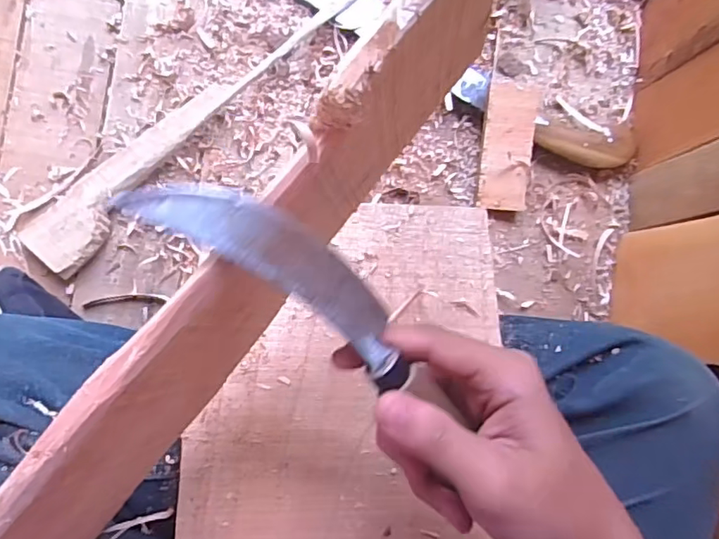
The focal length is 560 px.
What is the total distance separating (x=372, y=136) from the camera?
24.2 centimetres

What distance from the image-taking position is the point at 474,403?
242mm

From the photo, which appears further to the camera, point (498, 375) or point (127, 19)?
point (127, 19)

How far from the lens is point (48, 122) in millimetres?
517

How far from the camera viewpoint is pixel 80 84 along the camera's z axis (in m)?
0.522

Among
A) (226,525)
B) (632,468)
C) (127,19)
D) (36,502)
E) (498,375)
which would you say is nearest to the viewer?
(36,502)

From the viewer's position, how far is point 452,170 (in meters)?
0.557

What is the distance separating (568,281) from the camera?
0.556 m

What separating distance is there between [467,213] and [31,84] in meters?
0.418

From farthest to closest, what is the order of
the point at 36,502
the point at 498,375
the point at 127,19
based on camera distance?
the point at 127,19
the point at 498,375
the point at 36,502

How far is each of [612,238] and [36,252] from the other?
0.544m

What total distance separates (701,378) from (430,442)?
0.249 meters

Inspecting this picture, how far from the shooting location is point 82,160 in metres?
0.521

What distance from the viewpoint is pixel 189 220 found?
18.2cm

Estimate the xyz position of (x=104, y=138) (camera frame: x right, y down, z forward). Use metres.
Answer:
(-0.237, -0.122, 0.521)

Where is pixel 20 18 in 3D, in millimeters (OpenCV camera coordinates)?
(-312, -231, 517)

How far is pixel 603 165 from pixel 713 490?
306 millimetres

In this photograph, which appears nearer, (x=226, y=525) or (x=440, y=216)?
(x=226, y=525)

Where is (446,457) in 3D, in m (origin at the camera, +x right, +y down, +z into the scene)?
(0.033, 0.071, 0.212)

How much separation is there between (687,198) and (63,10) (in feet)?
1.938

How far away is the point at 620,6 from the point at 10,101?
611mm

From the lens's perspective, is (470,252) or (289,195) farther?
(470,252)

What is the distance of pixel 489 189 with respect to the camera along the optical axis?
0.542 meters
